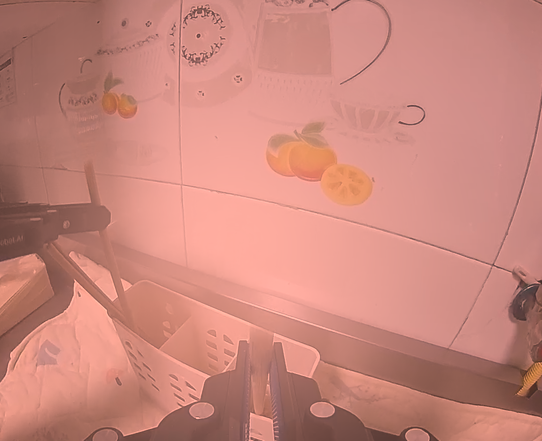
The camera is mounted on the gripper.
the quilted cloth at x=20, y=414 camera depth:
238 millimetres
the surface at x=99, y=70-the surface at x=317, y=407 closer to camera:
the surface at x=317, y=407
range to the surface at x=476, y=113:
197 millimetres
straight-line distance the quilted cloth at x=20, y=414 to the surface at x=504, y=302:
580 millimetres
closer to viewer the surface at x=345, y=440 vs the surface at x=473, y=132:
the surface at x=345, y=440
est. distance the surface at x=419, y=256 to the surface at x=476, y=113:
140 millimetres
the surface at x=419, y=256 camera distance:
262 millimetres
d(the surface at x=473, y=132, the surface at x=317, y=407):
235 millimetres
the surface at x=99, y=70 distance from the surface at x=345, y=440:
423 millimetres
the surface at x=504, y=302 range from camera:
236 millimetres
